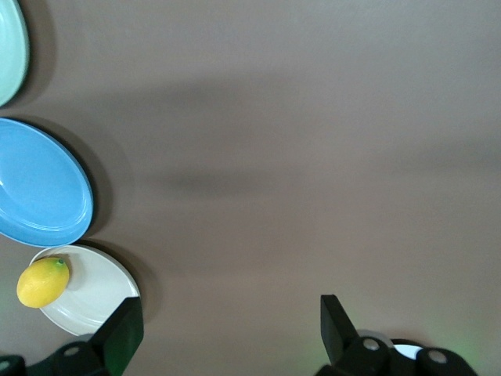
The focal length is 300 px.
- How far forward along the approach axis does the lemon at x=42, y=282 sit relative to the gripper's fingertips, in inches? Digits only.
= 11.2
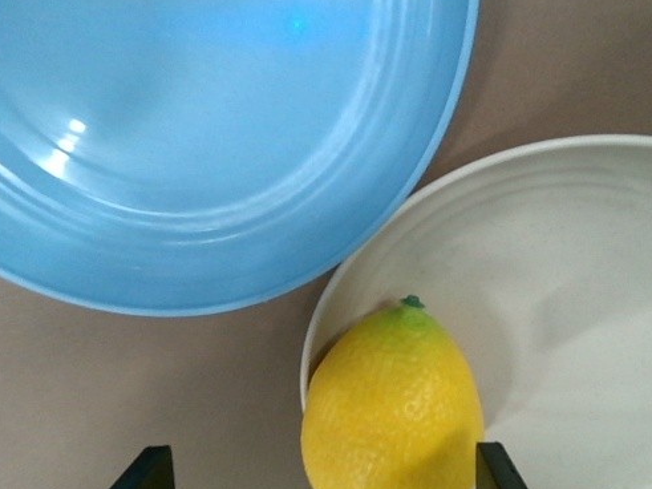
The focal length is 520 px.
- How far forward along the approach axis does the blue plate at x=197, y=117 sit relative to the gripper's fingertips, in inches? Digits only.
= 0.6
